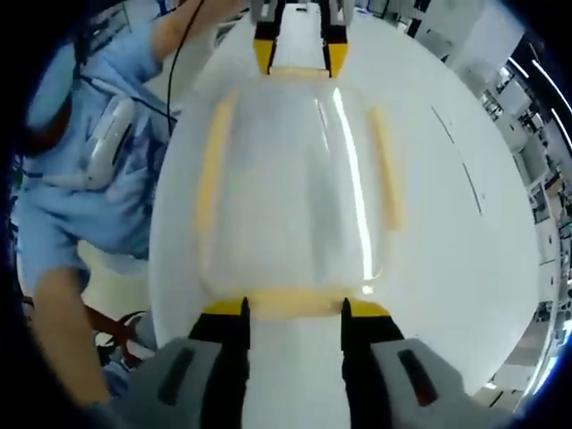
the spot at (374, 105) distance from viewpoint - 0.293 meters.
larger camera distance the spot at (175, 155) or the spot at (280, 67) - The spot at (175, 155).
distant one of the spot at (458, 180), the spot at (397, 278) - The spot at (458, 180).
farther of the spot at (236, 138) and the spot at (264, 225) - The spot at (236, 138).
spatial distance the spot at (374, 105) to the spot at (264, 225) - 0.301 meters.
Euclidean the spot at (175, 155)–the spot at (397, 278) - 0.352 meters.
